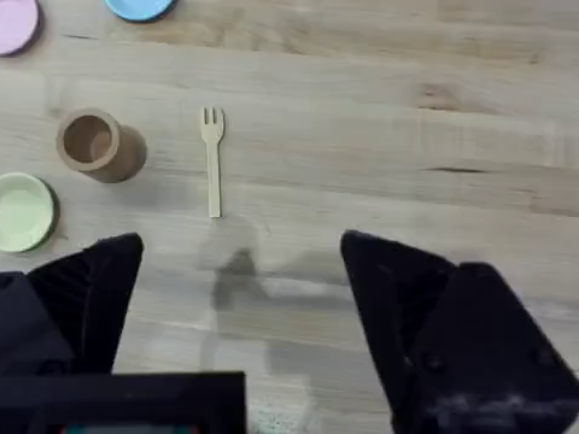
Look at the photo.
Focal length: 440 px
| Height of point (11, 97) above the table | 0.0 cm |
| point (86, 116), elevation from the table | 5.5 cm |
